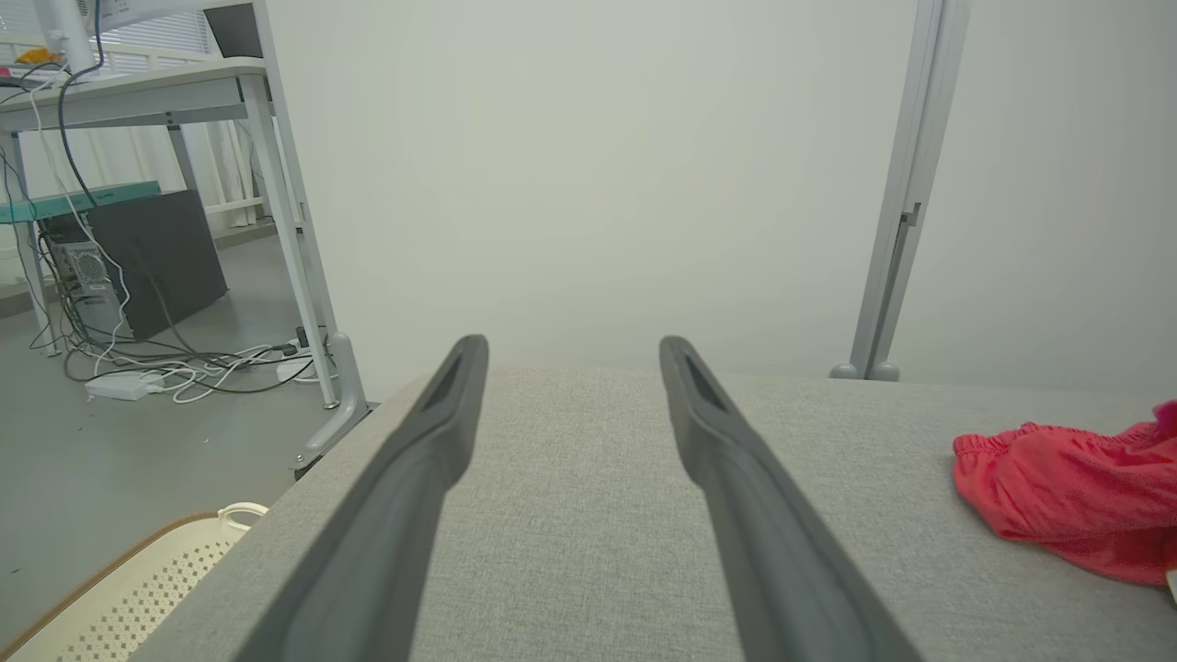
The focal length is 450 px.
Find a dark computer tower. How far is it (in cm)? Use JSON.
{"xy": [153, 235], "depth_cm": 145.3}
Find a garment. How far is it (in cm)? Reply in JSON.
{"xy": [1068, 488], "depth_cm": 23.7}
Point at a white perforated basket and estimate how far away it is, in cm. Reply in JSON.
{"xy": [104, 619], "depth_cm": 46.8}
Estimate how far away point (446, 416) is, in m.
0.078
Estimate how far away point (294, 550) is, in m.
0.289
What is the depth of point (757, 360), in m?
0.749
